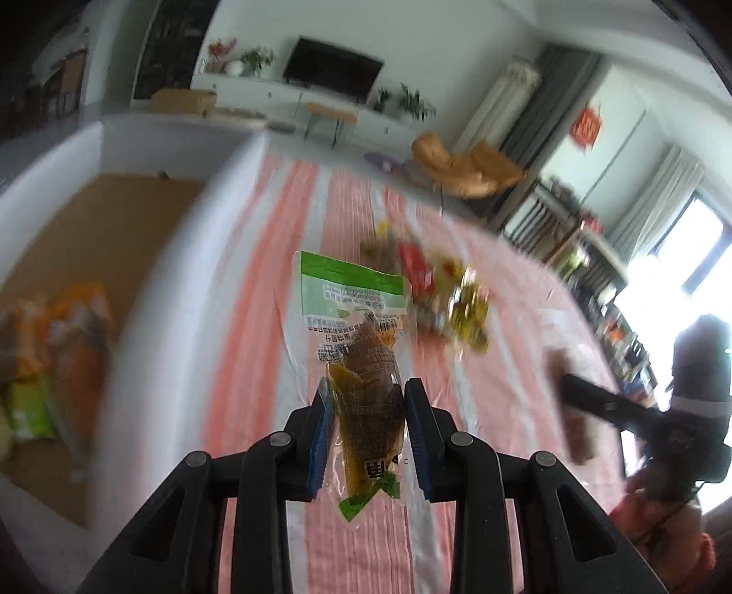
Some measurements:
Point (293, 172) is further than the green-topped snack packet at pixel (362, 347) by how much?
32.9 centimeters.

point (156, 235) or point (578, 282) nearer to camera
Point (156, 235).

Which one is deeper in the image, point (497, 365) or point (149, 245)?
Point (497, 365).

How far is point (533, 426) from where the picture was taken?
30.4 centimeters.

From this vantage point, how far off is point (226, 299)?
24.5 centimeters.

